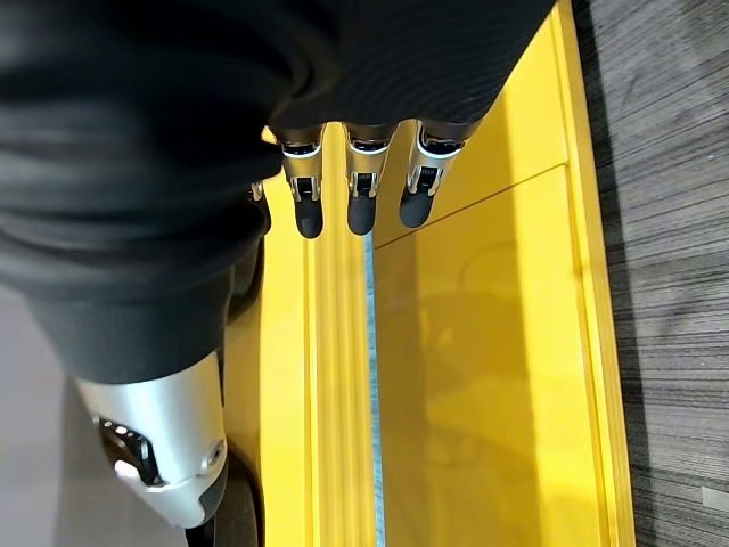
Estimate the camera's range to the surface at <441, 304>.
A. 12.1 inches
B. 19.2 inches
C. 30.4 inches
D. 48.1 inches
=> B
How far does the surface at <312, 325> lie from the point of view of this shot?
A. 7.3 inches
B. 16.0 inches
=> A
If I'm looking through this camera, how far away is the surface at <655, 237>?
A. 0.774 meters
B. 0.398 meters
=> B
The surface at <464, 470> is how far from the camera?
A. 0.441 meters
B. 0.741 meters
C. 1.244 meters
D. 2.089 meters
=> A
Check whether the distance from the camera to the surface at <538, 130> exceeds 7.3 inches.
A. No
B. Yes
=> B
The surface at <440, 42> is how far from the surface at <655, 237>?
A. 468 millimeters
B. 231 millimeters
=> A
